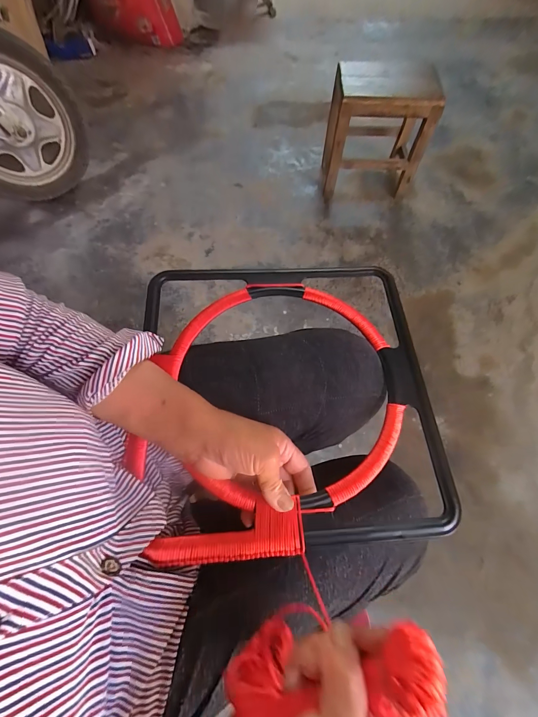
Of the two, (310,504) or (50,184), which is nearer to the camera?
(310,504)

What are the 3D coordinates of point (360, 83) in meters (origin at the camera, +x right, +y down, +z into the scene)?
(0.249, -0.749, 0.821)

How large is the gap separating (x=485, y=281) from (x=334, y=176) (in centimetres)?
55.4

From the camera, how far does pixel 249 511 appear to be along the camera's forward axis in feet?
0.967

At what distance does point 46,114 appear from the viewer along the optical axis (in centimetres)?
95.2

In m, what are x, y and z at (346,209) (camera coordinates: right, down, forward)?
(0.263, -0.509, 1.027)

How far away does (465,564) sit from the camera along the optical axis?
0.624 metres

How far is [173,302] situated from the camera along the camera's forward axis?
88.4 cm

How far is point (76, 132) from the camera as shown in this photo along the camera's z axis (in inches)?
39.91

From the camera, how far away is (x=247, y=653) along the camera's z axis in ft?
0.758

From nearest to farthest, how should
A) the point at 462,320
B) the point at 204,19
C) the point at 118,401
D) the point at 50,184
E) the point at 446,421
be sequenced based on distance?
the point at 118,401 < the point at 446,421 < the point at 462,320 < the point at 50,184 < the point at 204,19

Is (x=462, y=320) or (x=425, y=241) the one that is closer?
(x=462, y=320)

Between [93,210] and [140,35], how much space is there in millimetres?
1277

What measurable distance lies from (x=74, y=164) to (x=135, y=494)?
4.092ft

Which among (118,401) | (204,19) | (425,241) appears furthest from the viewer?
(204,19)

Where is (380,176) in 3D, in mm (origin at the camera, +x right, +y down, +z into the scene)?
(369, -605, 1000)

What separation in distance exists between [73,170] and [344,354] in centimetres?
123.8

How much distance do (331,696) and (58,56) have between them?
2.483 metres

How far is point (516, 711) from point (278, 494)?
0.678 metres

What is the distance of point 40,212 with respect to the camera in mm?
1044

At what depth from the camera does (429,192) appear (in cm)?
104.4

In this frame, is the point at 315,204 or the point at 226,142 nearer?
the point at 315,204

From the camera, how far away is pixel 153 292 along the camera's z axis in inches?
15.04
